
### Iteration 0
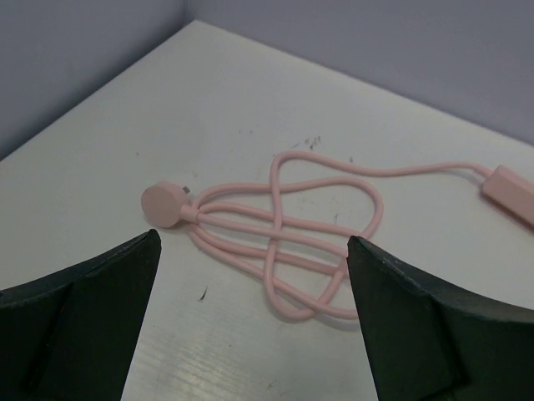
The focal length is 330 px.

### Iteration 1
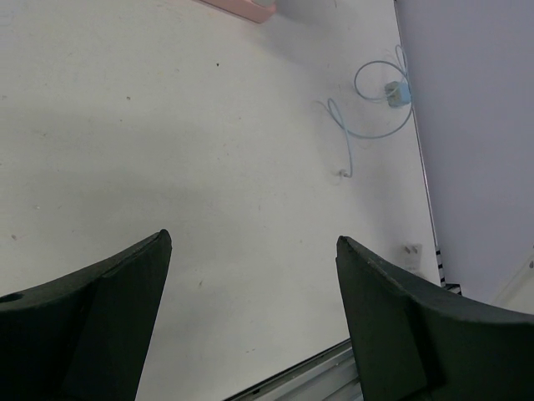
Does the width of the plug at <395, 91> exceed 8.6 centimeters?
no


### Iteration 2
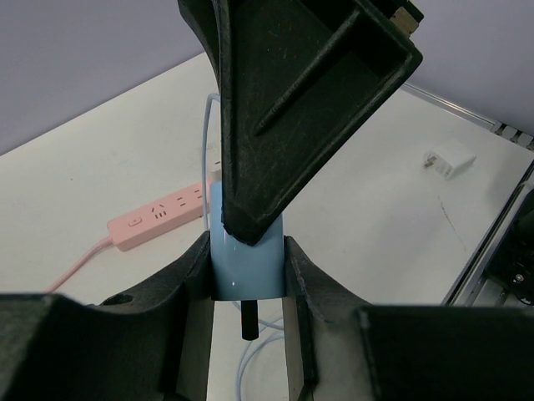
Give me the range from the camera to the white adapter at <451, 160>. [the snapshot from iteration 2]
The image puts the white adapter at <451, 160> at a depth of 53.1 centimeters.

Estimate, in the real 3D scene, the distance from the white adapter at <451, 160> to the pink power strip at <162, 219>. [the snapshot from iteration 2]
The real-world distance between the white adapter at <451, 160> and the pink power strip at <162, 219> is approximately 46.7 centimeters.

